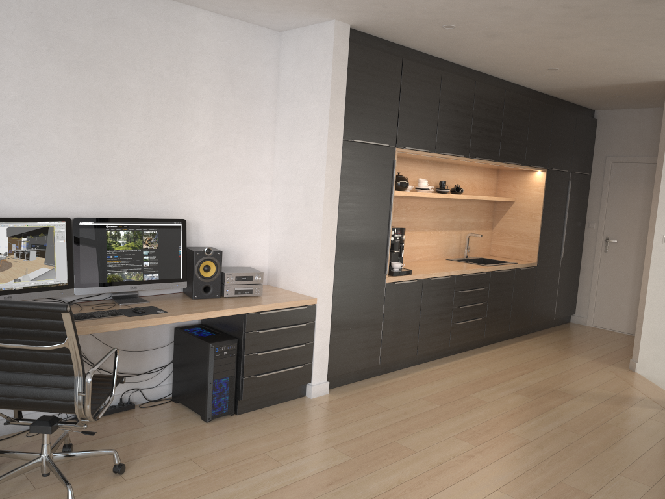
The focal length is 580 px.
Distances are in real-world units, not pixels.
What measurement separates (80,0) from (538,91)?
4.60m

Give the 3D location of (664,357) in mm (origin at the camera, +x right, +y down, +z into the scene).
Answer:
(3116, 1016, 5413)

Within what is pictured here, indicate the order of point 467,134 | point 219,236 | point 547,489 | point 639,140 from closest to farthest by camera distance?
point 547,489 < point 219,236 < point 467,134 < point 639,140

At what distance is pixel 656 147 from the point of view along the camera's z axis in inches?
263

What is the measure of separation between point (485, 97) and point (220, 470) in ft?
13.1

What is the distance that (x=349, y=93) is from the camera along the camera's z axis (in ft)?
13.6

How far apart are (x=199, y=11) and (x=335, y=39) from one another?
0.94m

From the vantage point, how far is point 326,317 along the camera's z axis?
427cm

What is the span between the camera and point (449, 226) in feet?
20.5

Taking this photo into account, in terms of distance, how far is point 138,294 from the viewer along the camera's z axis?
3.85 m

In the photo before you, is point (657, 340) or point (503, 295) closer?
point (657, 340)

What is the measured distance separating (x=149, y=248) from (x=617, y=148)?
19.1ft

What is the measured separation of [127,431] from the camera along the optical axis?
3.52m

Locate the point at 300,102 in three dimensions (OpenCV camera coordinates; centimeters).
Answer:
(-24, -108, 424)

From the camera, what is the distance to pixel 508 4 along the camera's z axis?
3415 millimetres

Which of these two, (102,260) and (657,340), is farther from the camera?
(657,340)

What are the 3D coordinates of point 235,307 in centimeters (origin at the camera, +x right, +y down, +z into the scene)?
(-63, 37, 371)

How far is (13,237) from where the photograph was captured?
3.15 metres

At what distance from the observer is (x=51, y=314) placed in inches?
99.4

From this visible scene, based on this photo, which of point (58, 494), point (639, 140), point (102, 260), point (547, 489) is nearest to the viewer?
point (58, 494)

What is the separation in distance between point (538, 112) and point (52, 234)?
488 cm

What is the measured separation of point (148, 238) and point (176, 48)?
1.28 meters

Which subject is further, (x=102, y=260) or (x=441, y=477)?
(x=102, y=260)
